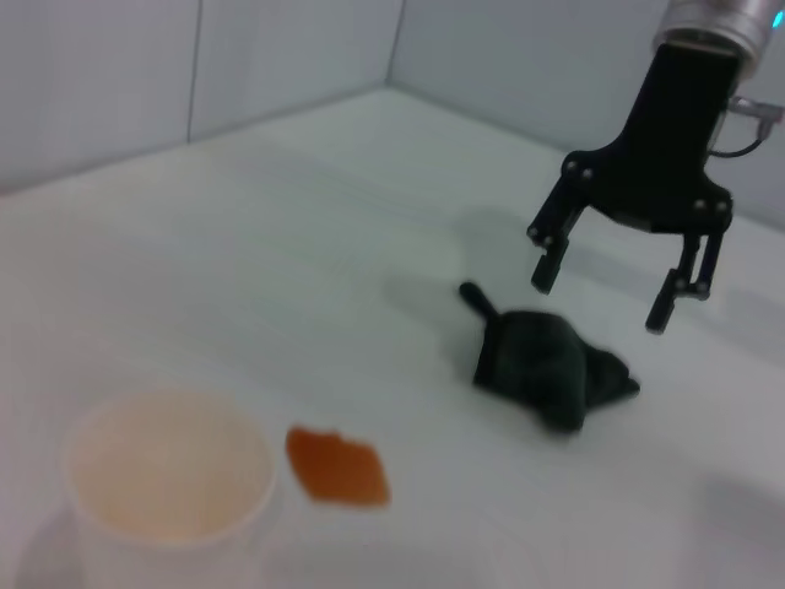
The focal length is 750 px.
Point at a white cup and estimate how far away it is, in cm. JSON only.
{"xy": [169, 471], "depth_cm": 28.6}
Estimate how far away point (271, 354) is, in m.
0.45
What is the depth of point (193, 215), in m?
0.57
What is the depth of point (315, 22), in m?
0.78
